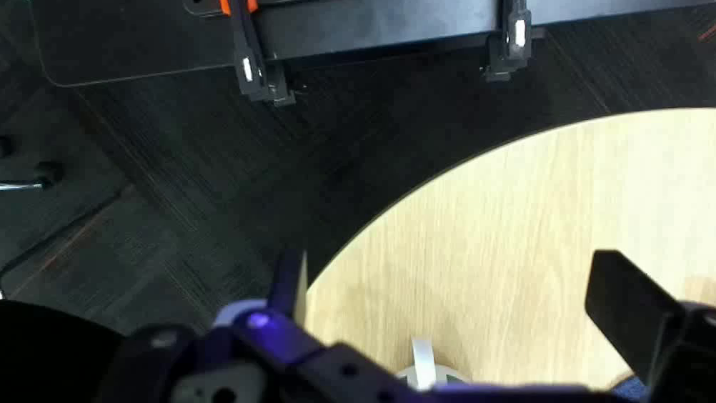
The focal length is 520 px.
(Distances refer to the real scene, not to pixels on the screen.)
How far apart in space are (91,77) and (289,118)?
29.73 inches

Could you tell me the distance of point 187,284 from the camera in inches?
52.98

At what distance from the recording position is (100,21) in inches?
20.20

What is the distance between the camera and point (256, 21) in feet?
1.614

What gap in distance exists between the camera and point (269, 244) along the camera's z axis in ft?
4.319

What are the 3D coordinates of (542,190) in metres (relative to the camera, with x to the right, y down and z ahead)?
(0.178, -0.011, 0.514)

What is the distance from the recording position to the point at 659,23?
119.7 centimetres

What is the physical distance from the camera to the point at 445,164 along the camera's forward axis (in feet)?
4.152

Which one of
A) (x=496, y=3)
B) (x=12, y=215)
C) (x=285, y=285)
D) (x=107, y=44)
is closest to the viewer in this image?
(x=285, y=285)

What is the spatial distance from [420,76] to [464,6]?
2.534 feet

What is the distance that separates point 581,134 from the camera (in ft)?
1.646

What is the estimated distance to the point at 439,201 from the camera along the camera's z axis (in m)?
0.523

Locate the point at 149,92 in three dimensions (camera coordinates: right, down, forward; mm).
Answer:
(-510, -266, 1277)

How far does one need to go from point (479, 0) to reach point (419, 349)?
32.3cm

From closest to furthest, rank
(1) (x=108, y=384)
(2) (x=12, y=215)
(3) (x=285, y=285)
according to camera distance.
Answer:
(1) (x=108, y=384)
(3) (x=285, y=285)
(2) (x=12, y=215)

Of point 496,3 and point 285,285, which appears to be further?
point 496,3

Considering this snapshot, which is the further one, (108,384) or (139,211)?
(139,211)

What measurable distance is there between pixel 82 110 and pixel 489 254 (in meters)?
1.150

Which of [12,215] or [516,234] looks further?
[12,215]

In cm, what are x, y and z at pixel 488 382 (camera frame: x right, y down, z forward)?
(13.8, 19.2, 55.6)

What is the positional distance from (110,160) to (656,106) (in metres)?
1.314

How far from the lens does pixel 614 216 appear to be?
20.26 inches

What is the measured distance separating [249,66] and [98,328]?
24.54 inches
